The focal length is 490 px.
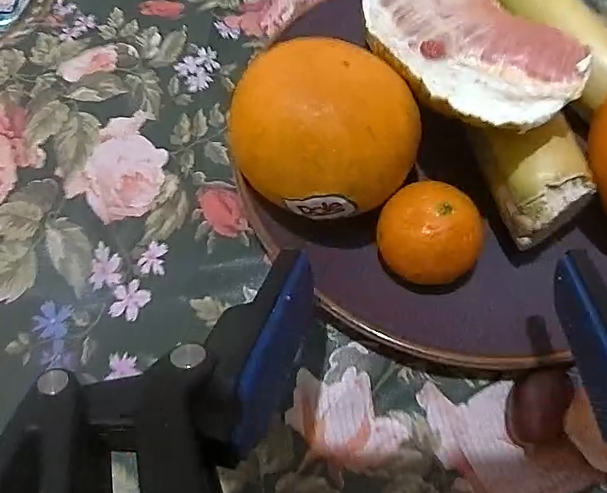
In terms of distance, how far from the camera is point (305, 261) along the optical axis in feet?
0.387

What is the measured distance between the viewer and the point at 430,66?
147 mm

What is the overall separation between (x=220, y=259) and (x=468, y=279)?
0.278 ft

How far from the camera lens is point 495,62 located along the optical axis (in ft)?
0.456

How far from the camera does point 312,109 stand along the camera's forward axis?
136 millimetres

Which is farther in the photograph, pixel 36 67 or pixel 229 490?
pixel 36 67

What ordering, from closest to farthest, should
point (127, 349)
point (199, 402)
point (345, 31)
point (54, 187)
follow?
point (199, 402), point (127, 349), point (54, 187), point (345, 31)

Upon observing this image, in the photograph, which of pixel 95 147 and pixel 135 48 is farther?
pixel 135 48

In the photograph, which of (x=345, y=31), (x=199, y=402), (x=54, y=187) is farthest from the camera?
(x=345, y=31)

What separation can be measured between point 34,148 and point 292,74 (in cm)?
12.3

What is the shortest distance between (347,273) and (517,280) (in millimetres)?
58

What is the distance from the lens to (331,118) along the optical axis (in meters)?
0.135

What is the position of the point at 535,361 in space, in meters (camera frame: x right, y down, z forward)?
(0.065, 0.037, 0.132)

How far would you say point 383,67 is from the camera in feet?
0.491

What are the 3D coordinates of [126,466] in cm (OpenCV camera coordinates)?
(-5.8, 6.9, 13.5)

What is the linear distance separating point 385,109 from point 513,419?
101 millimetres

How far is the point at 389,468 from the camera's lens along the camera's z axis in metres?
0.134

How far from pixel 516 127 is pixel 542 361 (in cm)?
7.2

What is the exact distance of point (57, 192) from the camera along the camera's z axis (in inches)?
7.03

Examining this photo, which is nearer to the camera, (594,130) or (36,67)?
(594,130)

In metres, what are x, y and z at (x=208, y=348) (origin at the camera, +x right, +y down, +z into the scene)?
(-0.018, 0.020, 0.092)

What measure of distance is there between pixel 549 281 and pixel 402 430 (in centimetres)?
7.2

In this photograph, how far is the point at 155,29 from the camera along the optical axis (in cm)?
22.7
